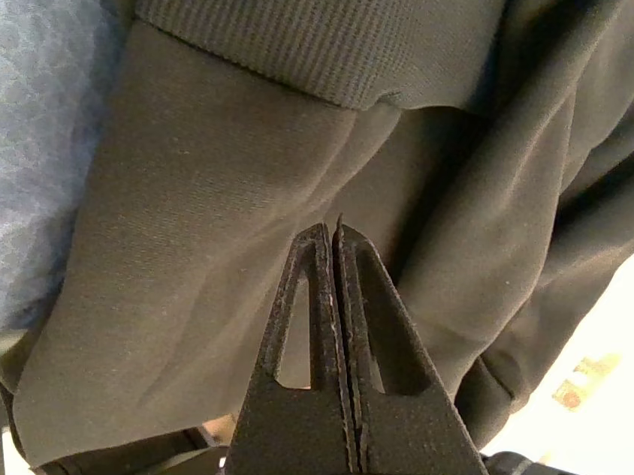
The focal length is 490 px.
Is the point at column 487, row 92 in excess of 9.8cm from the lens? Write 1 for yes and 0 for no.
1
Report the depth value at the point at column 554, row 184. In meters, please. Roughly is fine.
0.20
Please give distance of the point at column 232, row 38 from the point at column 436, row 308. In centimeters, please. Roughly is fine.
14
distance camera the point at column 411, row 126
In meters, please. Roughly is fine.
0.19
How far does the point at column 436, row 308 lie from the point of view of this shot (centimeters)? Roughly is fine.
22
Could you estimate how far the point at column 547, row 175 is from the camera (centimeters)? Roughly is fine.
19
